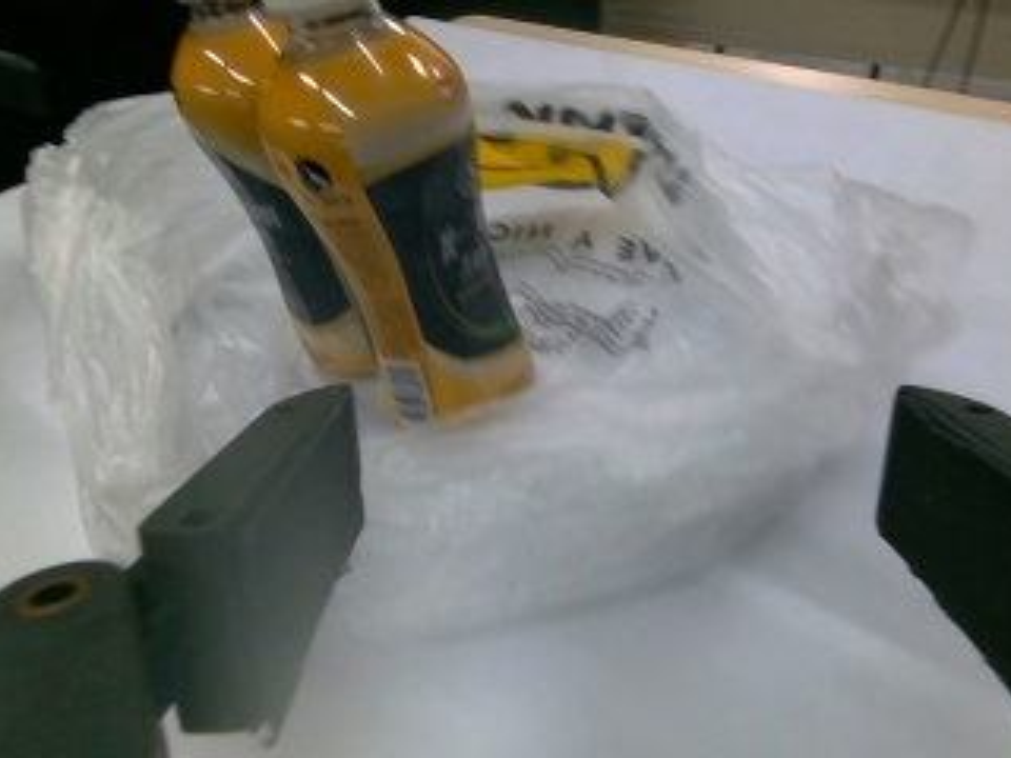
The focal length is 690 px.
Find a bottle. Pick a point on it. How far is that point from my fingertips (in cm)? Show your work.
Where the fingertips would meet: at (612, 418), depth: about 11.2 cm
Bottle: at (364, 118), depth: about 17.1 cm
Ahead = object depth - fingertip depth = 17.1 - 11.2 = 5.9 cm
Right of the fingertips: about -5.7 cm
Down from the fingertips: about -7.2 cm
Straight-line distance = sqrt(ahead^2 + right^2 + down^2) = sqrt(5.9^2 + (-5.7)^2 + (-7.2)^2) = 10.9 cm
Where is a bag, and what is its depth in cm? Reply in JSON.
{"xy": [601, 481], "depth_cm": 23.6}
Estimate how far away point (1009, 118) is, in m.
0.372
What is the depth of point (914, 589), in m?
0.196
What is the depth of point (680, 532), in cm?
22.0
